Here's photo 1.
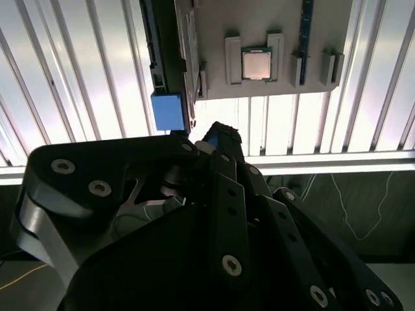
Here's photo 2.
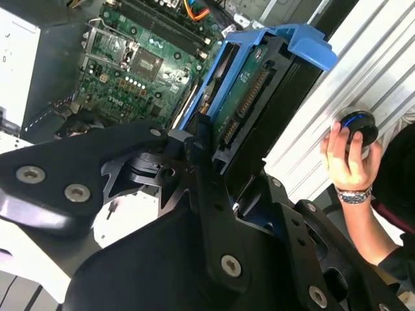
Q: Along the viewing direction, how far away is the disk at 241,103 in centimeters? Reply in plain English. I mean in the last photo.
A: It's 11.7 centimeters away.
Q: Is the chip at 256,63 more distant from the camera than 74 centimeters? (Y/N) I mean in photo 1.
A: N.
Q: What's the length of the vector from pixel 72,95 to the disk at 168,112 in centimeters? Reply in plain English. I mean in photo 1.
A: It comes to 23.0 centimeters.
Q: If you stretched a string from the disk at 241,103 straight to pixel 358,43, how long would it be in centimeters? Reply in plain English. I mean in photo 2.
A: It's about 40.0 centimeters.
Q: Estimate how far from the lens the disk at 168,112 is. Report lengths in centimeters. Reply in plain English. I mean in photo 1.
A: 18.0 centimeters from the camera.
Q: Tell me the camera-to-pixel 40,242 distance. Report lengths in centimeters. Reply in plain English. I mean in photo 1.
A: It's roughly 7.8 centimeters from the lens.
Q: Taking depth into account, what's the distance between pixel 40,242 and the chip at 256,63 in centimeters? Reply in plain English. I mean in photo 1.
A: Roughly 27.8 centimeters in a straight line.
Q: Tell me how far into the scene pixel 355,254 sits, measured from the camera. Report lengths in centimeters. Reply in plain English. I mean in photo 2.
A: About 9.7 centimeters from the camera.
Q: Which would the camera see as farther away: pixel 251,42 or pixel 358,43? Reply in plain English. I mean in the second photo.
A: That's pixel 358,43.
